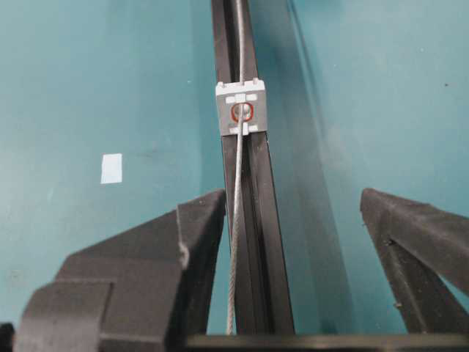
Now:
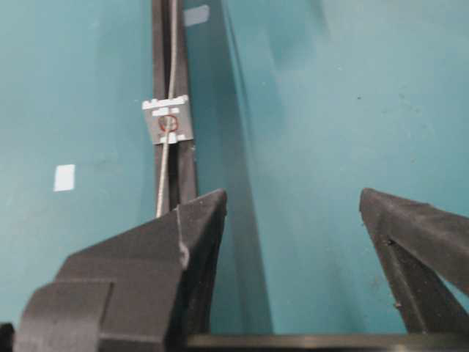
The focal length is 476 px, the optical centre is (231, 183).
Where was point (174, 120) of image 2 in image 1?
[249, 108]
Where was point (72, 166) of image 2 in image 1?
[120, 155]
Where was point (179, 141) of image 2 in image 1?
[250, 133]
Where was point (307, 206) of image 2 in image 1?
hidden
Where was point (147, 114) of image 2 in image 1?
[220, 100]
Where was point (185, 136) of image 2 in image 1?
[258, 127]
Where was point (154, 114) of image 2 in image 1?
[227, 100]
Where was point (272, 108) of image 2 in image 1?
[347, 95]
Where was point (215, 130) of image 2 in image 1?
[282, 119]
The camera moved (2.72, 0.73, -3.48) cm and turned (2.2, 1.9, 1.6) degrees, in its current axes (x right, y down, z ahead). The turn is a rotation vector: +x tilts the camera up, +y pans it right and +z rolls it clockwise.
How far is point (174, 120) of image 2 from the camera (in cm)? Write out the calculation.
In image 1: (249, 108)
Lens distortion: small
Corrected for the turn = (249, 108) rotated by (-2.2, -1.9, -1.6) degrees = (231, 126)
Shift in x = 231 - 174 = 57 px
Pixels from centre = 231 - 231 = 0 px
Depth = (focal length * move right - pixels from centre * move ahead) / shift = (476 * 2.72 - 0 * (-3.48)) / 57 = (1294.72 - 0) / 57 = 1294.72 / 57 = 22.7 cm
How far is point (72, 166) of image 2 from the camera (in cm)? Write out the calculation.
In image 1: (120, 155)
Lens distortion: small
Corrected for the turn = (120, 155) rotated by (-2.2, -1.9, -1.6) degrees = (103, 177)
Shift in x = 103 - 72 = 31 px
Pixels from centre = 103 - 231 = -128 px
Depth = (focal length * move right - pixels from centre * move ahead) / shift = (476 * 2.72 - (-128) * (-3.48)) / 31 = (1294.72 - 445.44) / 31 = 849.28 / 31 = 27.4 cm
